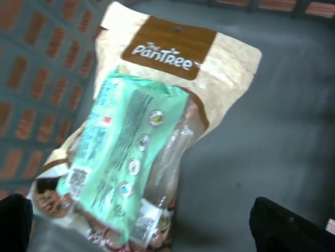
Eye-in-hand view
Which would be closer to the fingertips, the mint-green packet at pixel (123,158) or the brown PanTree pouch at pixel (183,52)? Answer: mint-green packet
